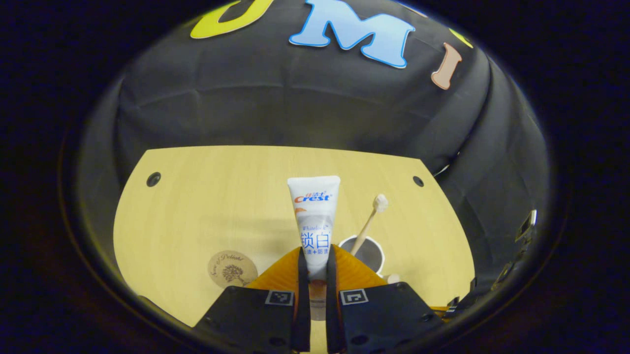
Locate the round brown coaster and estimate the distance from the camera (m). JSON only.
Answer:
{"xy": [232, 269], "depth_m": 0.214}

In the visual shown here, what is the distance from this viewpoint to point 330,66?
37.4 cm

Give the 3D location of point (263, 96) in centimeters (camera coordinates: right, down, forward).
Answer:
(-17.6, -31.8, 43.7)

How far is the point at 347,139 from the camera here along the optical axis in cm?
61.7

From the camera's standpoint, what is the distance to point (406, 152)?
2.213ft

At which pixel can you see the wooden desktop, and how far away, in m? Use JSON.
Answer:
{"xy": [211, 216], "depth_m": 0.279}

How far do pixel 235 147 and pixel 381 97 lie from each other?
55.2 cm

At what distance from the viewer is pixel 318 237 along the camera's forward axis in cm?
11.0

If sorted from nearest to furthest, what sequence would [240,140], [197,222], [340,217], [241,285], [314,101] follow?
[241,285]
[197,222]
[340,217]
[314,101]
[240,140]

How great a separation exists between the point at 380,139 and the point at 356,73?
33.8cm

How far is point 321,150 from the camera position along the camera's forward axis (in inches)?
21.38

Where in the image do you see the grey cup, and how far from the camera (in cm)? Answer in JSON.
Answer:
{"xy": [366, 253], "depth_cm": 21.5}

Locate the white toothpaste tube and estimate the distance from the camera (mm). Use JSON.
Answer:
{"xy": [315, 221], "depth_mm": 111}

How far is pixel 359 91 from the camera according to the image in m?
0.447

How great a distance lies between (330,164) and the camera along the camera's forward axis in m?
0.498

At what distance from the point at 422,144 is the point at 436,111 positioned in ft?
0.706

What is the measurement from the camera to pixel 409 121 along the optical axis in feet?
1.760

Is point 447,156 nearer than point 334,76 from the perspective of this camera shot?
No

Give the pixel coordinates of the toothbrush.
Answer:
(370,221)

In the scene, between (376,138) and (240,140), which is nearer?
(240,140)

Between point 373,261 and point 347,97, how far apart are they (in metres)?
0.542

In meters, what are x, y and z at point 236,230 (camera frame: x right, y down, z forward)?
(-0.164, 0.123, 0.278)
